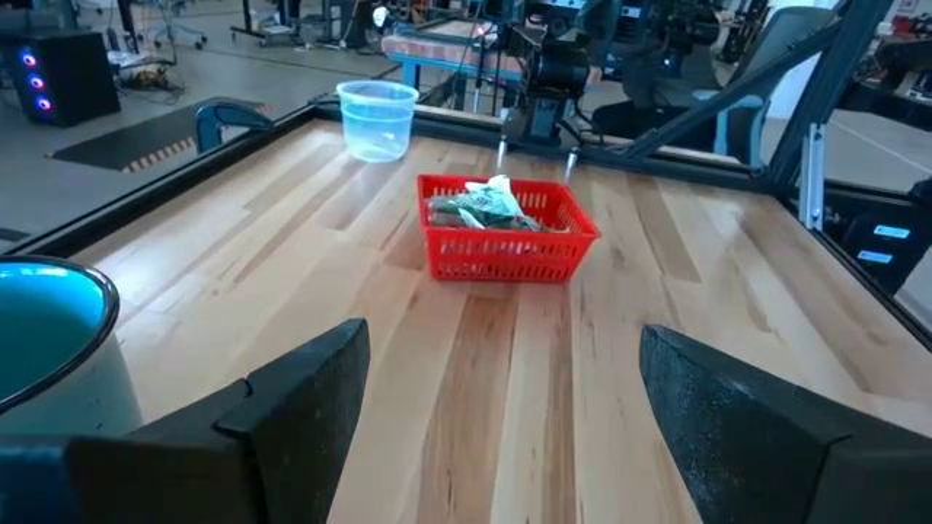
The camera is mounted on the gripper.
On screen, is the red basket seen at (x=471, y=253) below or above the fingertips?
The red basket seen at (x=471, y=253) appears above the fingertips in the photo.
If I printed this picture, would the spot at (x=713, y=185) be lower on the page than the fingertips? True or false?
False.
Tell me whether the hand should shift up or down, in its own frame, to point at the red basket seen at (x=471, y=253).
It's down in the gripper's frame.
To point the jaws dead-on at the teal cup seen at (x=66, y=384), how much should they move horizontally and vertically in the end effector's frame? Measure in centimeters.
Shift 15.8 cm left and 4.4 cm down.
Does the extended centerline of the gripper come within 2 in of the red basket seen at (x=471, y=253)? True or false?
false
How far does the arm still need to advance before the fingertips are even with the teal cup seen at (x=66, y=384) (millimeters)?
Something like 49 mm.
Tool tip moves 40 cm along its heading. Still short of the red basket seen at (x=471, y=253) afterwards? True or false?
false
